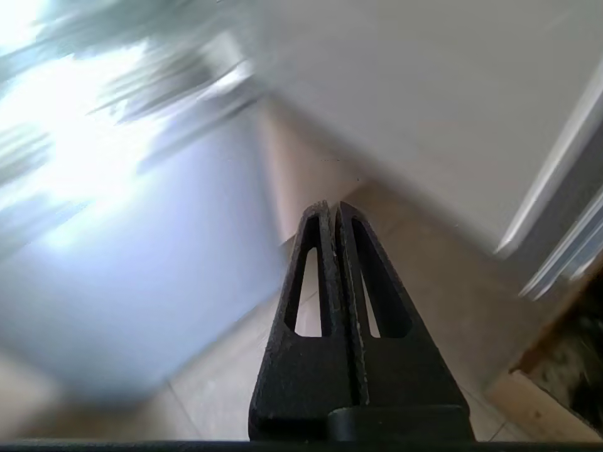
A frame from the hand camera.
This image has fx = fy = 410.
- d_depth(the point at (168, 364), the point at (595, 197)): 81.8 cm
- estimated depth of the point at (33, 157): 56.2 cm
- the point at (141, 398) observed depth: 113.6 cm
- camera-to-point at (500, 287) distance: 125.2 cm
- point-to-point distance the point at (259, 303)–the point at (33, 157): 80.0 cm
- the point at (475, 304) camera depth: 123.3 cm
- the point at (259, 303) depth from viewpoint: 125.0 cm
